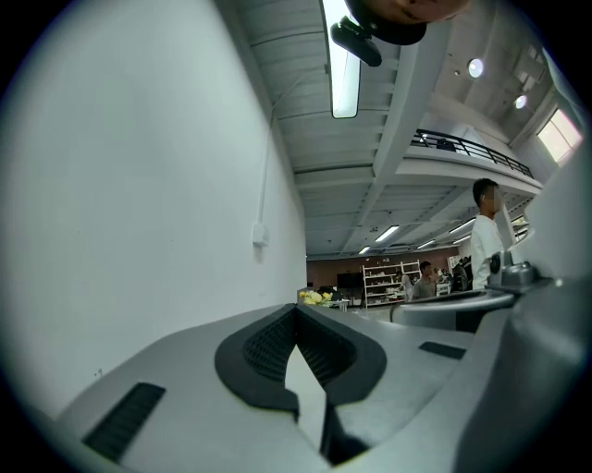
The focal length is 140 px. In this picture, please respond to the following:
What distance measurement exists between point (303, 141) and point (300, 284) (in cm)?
170.1

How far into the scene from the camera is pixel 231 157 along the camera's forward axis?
43.8 centimetres

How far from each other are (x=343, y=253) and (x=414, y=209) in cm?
254.5

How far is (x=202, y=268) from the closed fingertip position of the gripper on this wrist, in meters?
0.30

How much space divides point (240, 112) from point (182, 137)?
0.40 m

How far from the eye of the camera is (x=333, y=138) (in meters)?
1.34

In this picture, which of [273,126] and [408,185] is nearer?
[273,126]

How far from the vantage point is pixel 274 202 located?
0.91 m

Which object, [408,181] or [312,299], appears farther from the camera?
[408,181]

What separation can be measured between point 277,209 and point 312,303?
2.150ft

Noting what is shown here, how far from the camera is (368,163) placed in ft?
5.49

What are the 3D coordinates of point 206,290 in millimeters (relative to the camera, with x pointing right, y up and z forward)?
(-221, -137, 303)

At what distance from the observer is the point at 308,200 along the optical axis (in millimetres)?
2609

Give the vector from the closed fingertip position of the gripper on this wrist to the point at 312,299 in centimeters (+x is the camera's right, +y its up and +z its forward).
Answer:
(9.1, -31.4, 64.6)

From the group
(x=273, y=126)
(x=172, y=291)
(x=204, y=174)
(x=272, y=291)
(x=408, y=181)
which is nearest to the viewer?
(x=172, y=291)

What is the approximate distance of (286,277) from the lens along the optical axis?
1083mm

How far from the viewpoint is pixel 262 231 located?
0.58m

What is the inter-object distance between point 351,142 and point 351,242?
342.4cm

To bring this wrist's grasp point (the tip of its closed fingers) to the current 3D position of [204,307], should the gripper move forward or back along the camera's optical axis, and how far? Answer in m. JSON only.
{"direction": "forward", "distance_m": 0.177}

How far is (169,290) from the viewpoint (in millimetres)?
206

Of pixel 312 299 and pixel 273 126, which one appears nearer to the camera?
pixel 312 299

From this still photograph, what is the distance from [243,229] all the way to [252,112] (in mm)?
653

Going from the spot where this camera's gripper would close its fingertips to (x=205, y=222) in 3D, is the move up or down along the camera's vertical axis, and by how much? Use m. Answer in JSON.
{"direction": "up", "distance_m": 0.089}

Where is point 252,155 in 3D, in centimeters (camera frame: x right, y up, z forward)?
(-20.5, 38.5, 59.9)

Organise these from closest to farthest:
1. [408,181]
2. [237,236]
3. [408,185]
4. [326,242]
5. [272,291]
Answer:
1. [237,236]
2. [272,291]
3. [408,181]
4. [408,185]
5. [326,242]

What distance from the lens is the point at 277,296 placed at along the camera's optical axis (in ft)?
2.73

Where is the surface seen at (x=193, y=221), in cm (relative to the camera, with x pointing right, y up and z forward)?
(-23.6, 3.5, 28.4)
